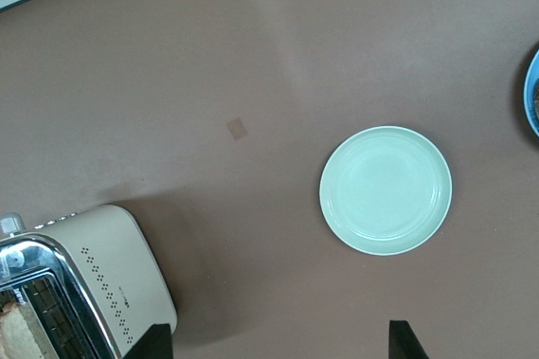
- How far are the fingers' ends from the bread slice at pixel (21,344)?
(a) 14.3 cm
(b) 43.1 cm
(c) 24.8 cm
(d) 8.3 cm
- b
